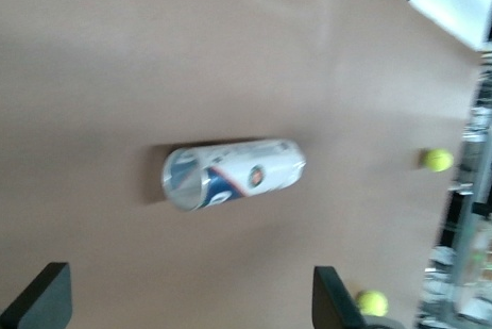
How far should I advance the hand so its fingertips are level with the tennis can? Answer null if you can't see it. 35.8 cm.
